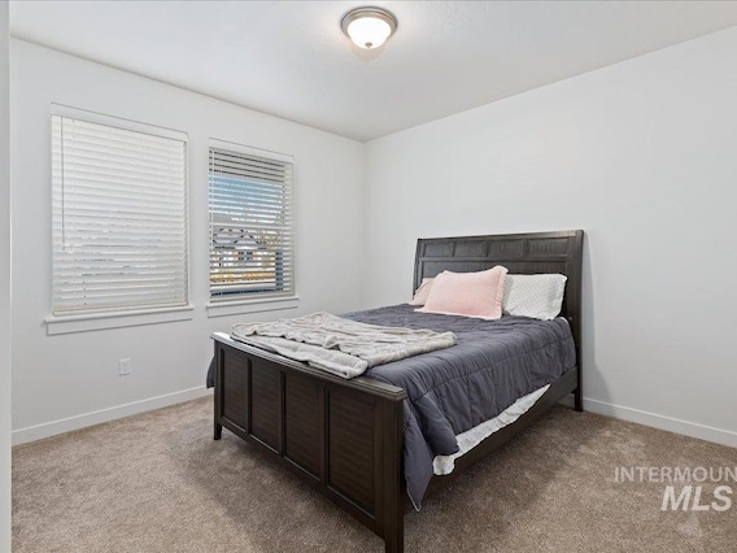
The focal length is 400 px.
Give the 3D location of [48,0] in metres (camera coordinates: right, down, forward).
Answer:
(-1.73, -1.49, 2.21)

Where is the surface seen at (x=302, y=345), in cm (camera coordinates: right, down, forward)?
(-34, 36, 212)

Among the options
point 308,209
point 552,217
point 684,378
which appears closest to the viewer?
point 684,378

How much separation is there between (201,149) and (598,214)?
3237mm

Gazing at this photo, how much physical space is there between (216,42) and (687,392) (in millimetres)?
3830

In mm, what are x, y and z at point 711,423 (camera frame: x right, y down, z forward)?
(2193, 941, 2555)

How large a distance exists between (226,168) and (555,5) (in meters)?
2.76

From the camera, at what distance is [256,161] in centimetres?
387

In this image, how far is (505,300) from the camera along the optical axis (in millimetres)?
3150

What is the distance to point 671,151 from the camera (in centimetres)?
268

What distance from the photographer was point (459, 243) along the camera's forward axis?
3809 millimetres

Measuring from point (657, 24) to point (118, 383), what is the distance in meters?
4.32

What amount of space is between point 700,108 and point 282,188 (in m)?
3.36

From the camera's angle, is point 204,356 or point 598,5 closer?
point 598,5

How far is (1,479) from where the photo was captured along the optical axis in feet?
2.13

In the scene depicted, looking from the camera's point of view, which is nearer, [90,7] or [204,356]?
[90,7]

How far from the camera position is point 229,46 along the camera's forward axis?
266 centimetres

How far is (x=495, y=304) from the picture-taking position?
3.04 m

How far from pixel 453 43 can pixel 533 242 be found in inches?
64.0

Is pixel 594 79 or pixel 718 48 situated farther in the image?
pixel 594 79

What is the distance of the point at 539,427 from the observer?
277 cm

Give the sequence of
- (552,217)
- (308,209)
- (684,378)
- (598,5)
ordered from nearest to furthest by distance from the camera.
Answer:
(598,5) → (684,378) → (552,217) → (308,209)

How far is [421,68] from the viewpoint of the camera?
2960 millimetres
